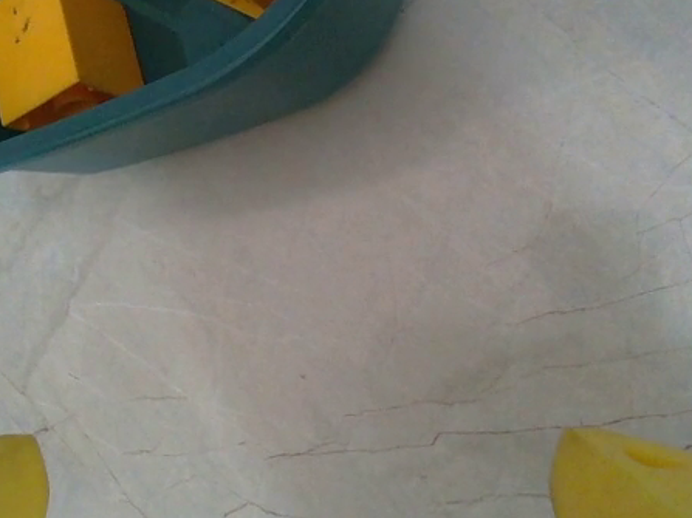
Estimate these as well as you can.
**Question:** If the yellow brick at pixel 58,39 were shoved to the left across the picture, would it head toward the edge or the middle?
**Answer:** The edge

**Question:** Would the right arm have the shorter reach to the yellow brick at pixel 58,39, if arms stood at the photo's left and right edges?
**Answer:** No

